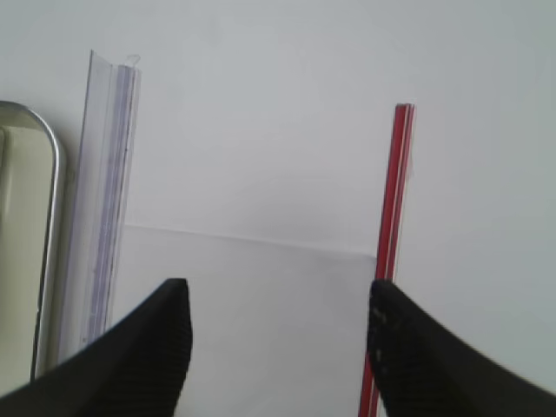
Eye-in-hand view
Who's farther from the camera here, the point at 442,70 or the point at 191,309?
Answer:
point at 442,70
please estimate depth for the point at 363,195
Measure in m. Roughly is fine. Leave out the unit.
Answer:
0.25
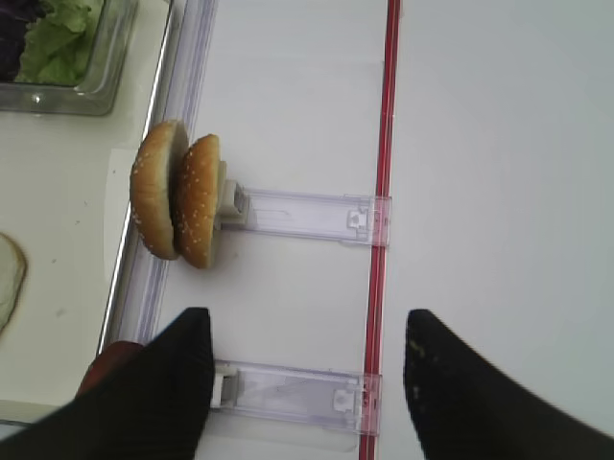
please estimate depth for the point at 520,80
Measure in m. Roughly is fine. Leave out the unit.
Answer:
0.39
